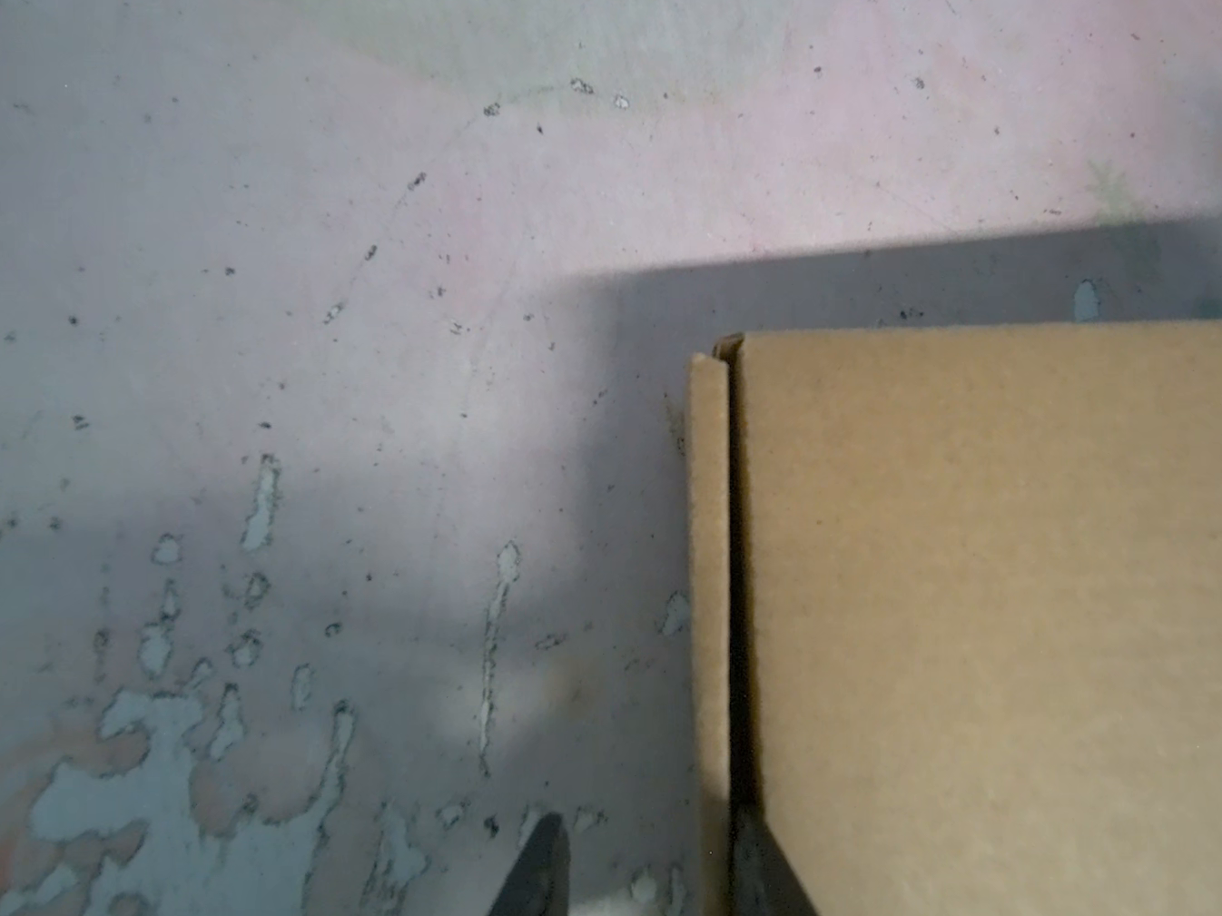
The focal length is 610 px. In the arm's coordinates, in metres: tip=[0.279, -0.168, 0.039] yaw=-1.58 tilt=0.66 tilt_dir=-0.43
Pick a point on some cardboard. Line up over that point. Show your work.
Cardboard: at (1118, 589)
Spot straight below the gripper: (589, 774)
Offset right in the picture ≈ 0.092 m
Offset up in the picture ≈ 0.035 m
Picture right, in the arm's axes = (cos(yaw), sin(yaw)) = (cos(-1.58), sin(-1.58)) = (-0.009, -1.000)
Picture up, in the arm's axes = (-sin(yaw), cos(yaw)) = (1.000, -0.009)
Move = offset right × picture right + offset up × picture up = 0.092 × (-0.009, -1.000) + 0.035 × (1.000, -0.009) = (0.034, -0.092) m
Target = tip + move = (0.279, -0.168) + (0.034, -0.092) = (0.313, -0.260) m
Length of the move = √(0.034² + (-0.092)²) = 0.098 m
Lined up before the move (within 0.02 m)? 0.098 ≥ 0.02, so no
